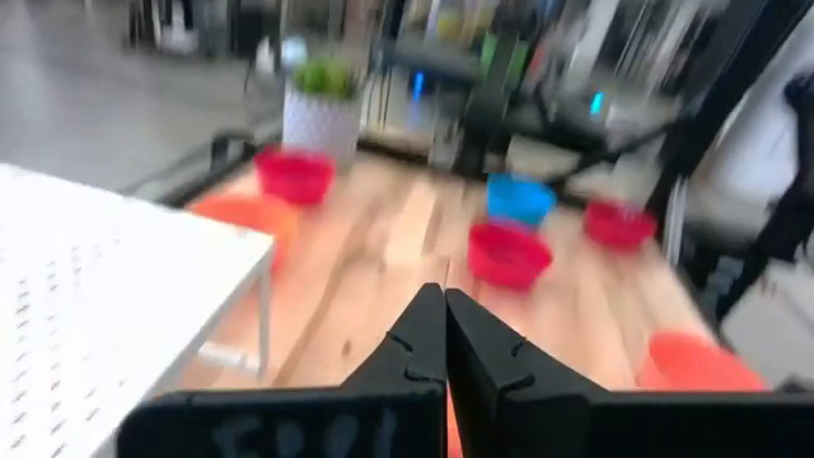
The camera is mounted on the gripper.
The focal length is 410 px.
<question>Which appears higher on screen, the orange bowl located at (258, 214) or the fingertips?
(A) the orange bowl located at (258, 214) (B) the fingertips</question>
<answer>A</answer>
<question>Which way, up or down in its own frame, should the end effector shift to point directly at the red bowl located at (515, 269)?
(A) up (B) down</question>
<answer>B</answer>
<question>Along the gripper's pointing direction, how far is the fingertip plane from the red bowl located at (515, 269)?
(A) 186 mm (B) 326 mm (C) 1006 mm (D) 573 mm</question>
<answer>B</answer>
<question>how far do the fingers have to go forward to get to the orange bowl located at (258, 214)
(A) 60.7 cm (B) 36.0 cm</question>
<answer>B</answer>
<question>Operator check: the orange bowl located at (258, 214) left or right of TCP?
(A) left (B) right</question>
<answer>A</answer>
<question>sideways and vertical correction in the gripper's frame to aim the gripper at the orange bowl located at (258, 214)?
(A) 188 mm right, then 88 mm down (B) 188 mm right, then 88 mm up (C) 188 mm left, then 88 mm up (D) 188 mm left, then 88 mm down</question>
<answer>D</answer>
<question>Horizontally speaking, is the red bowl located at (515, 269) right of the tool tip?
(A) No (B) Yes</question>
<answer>B</answer>
